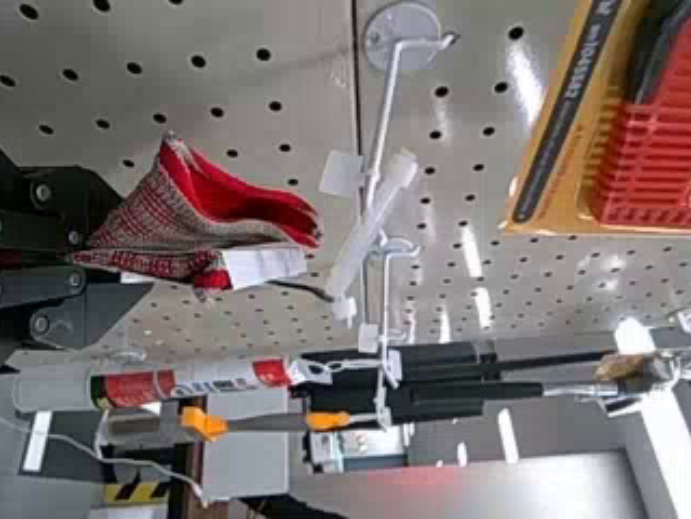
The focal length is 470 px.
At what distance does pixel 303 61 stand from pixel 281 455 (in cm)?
113.1

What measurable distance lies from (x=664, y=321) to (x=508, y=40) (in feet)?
1.469

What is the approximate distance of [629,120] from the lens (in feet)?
0.470

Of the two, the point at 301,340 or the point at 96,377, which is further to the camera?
the point at 301,340

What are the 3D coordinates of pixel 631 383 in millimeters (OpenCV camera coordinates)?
(281, 122, 459)

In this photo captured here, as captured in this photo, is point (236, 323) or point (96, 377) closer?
point (96, 377)

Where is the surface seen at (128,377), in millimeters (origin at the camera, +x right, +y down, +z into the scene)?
(-142, 77, 302)

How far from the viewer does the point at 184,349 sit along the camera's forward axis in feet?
1.642

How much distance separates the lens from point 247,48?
0.199 metres

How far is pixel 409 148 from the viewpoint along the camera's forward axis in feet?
0.845

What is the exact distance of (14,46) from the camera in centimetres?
19.1

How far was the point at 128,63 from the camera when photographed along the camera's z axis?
204 mm

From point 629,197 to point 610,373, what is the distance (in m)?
0.367

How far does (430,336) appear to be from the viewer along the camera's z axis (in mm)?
511

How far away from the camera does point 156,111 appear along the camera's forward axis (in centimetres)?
22.4

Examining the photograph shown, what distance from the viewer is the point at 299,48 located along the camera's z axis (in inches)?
7.90

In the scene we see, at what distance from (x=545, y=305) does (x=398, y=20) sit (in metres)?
0.348

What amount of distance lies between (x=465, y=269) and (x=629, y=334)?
28.7 cm

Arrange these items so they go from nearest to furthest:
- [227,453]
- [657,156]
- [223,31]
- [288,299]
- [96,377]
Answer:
1. [657,156]
2. [223,31]
3. [96,377]
4. [288,299]
5. [227,453]

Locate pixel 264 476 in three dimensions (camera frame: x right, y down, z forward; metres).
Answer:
(-0.202, 0.541, 1.157)

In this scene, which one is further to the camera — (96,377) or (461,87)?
(96,377)

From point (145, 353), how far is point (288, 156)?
350 millimetres

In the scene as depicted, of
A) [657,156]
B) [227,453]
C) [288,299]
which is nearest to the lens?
[657,156]
